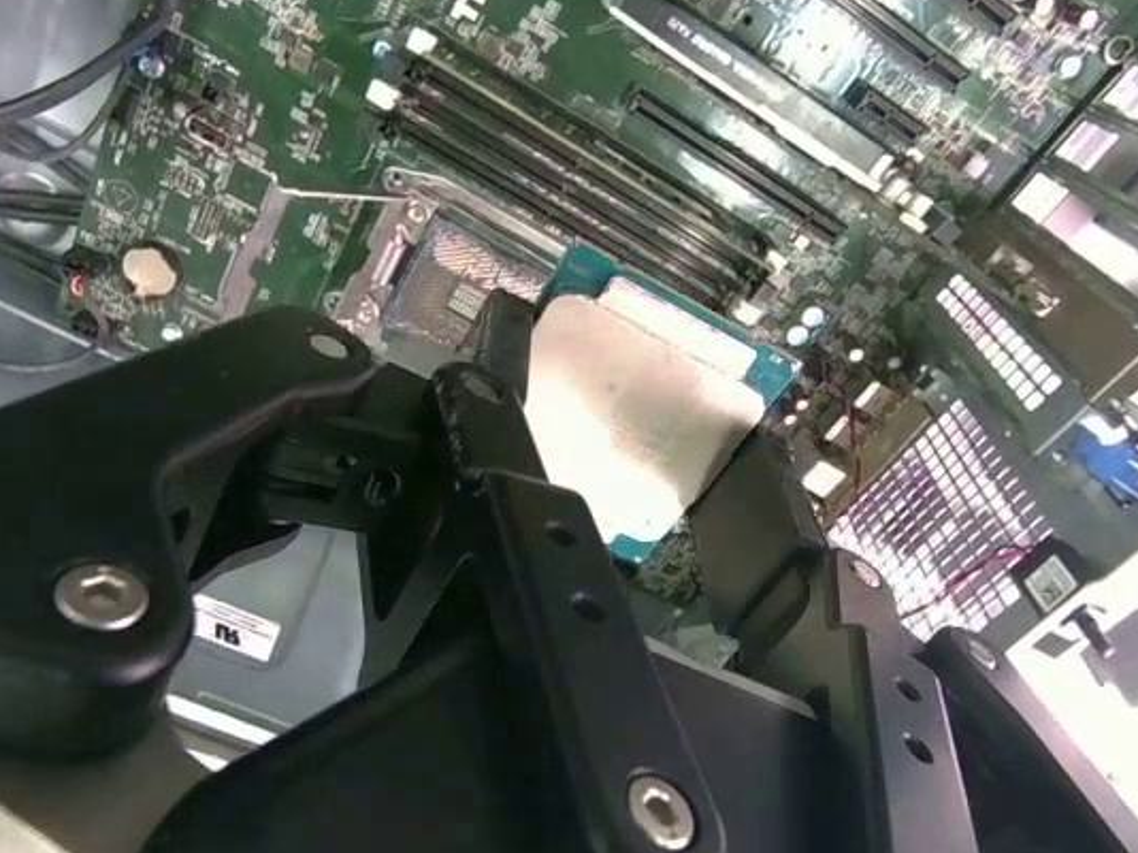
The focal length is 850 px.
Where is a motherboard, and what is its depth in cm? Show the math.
Location: (369, 133)
Opposite edges: (105, 142), (1049, 142)
Span in pixels = 1049 - 105 = 944 px
Actual span: about 33.4 cm
Depth = focal length * actual span / span in pixels = 850 * 33.4 / 944 = 30.1 cm
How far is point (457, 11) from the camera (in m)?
0.274
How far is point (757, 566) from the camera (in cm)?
13.2
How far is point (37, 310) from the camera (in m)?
0.332
